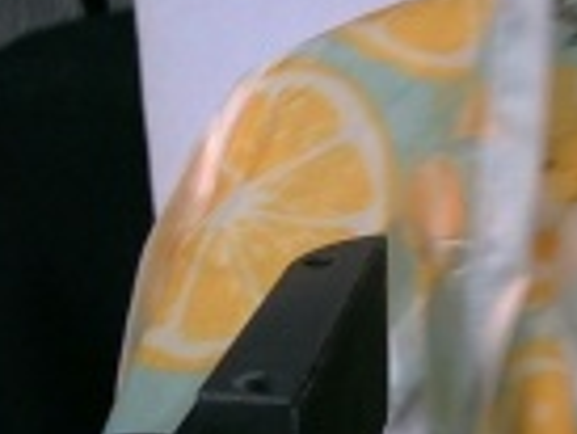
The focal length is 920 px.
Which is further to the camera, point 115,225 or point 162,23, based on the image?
point 115,225

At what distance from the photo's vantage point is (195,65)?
171 millimetres

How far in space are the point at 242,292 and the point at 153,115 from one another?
5.5 centimetres

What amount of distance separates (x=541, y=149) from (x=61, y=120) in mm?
178

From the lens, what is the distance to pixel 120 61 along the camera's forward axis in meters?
0.270

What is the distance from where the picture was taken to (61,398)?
230mm

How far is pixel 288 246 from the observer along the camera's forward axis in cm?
12.5

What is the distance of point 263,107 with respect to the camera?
5.93 inches

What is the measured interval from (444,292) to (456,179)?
0.015m

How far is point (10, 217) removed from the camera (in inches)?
9.93

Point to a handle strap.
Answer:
[545, 427]

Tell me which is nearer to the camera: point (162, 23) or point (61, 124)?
point (162, 23)

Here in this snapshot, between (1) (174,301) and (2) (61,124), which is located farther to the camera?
(2) (61,124)

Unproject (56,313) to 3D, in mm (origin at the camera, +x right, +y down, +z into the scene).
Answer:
(-53, 24, 238)

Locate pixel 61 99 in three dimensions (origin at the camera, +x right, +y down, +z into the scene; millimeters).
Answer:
(-58, -31, 267)

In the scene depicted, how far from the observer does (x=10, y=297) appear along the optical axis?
9.55 inches

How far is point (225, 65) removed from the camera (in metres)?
0.169

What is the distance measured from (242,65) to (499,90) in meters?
0.064
